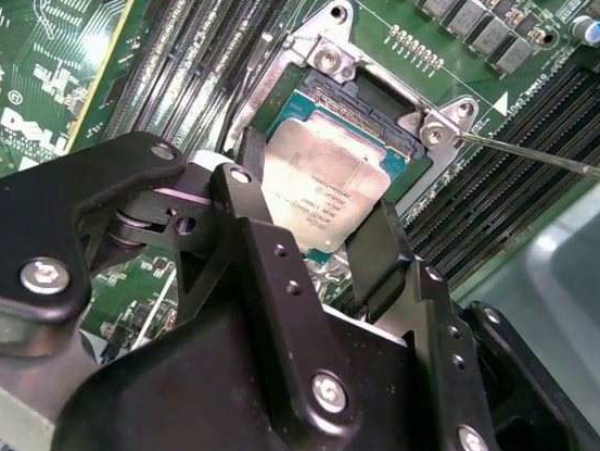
Q1. Work out which of the point at 498,232 and the point at 169,8 is closer to the camera.
A1. the point at 169,8

Q2. So how far away from us is the point at 96,224 in this picture? Measure in cm. No need to be exact.
A2. 8 cm

Q3. What's the range from the camera to the point at 311,103? Measure in cm. No need to be exact.
A3. 14 cm

Q4. what depth is the point at 315,130 at
Measure in cm. No need to be exact.
A4. 14 cm

Q5. From the camera, how far is the point at 563,380? Measure in cm. No need to be exact.
A5. 15 cm

